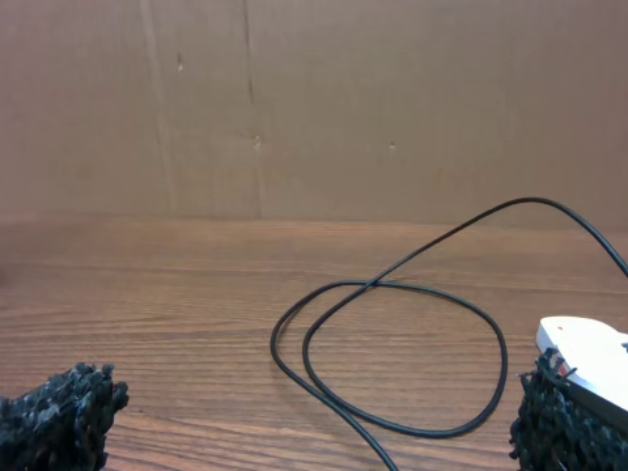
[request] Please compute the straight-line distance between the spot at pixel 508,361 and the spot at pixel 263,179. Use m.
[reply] Around 0.412 m.
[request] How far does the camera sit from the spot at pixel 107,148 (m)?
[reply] Around 0.650 m.
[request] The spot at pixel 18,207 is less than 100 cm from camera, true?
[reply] Yes.
